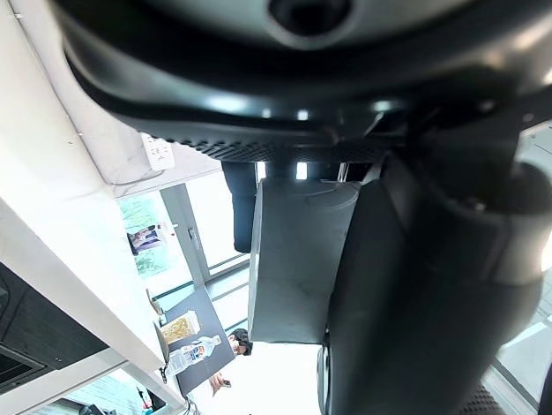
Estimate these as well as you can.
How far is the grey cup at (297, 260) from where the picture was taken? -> It's about 84 millimetres away.
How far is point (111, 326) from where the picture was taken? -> It's about 411 millimetres away.
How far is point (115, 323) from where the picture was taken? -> It's about 415 millimetres away.
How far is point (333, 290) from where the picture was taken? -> It's about 76 millimetres away.
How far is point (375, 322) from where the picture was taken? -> It's about 53 millimetres away.
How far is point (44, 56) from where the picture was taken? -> It's about 609 millimetres away.
